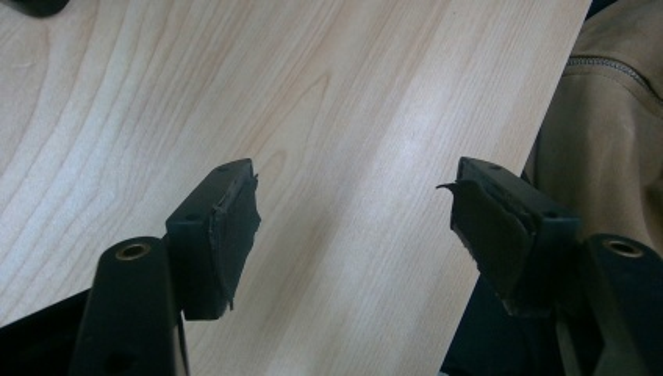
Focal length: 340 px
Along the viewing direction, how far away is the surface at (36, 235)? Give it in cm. It's 14.9 centimetres away.
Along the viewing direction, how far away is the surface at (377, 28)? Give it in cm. It's 18.9 centimetres away.
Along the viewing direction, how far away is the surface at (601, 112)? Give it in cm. It's 22.2 centimetres away.
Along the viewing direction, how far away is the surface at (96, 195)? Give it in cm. It's 15.4 centimetres away.
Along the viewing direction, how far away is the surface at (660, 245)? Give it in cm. It's 19.5 centimetres away.
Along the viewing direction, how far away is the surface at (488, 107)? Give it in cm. It's 19.9 centimetres away.
